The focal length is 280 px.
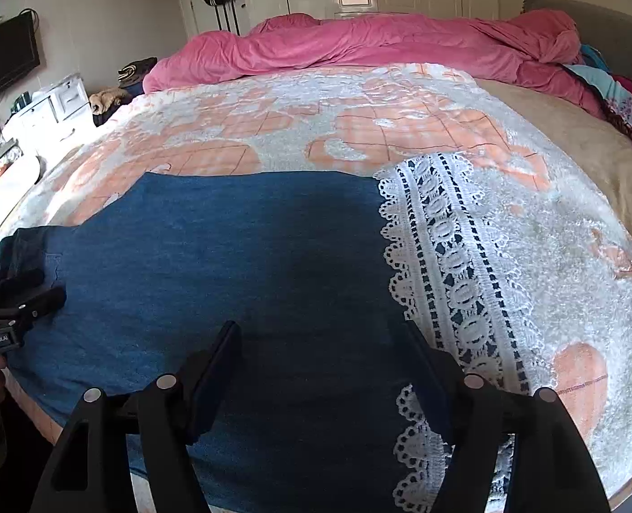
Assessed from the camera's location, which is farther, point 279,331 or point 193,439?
point 279,331

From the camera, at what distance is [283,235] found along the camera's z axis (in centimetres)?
16.6

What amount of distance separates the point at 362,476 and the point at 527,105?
0.636 m

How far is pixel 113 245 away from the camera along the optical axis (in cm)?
18.7

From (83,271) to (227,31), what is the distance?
86.4 centimetres

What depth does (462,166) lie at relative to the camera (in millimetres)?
155

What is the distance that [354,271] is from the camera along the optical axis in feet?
0.458

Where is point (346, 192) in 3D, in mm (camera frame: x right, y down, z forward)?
(21, -43, 183)

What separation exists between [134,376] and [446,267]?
169mm

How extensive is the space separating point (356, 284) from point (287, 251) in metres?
0.045

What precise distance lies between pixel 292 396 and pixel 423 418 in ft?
0.175

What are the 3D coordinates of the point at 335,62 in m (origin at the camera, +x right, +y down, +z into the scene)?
(0.052, -0.532, 0.624)

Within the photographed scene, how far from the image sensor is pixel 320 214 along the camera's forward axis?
173 millimetres

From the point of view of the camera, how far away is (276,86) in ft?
1.585

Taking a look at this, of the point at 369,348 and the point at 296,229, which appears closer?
the point at 369,348

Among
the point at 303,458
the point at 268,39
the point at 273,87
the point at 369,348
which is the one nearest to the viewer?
the point at 303,458

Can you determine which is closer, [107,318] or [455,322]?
[455,322]

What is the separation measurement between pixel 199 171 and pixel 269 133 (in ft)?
0.317

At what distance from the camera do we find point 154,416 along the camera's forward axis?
5.5 cm

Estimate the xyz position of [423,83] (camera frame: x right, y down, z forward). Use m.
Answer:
(0.199, -0.323, 0.416)

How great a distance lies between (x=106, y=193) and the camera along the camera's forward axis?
0.942ft

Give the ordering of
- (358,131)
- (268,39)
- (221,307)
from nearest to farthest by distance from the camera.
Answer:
(221,307)
(358,131)
(268,39)

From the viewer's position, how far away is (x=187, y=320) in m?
0.137
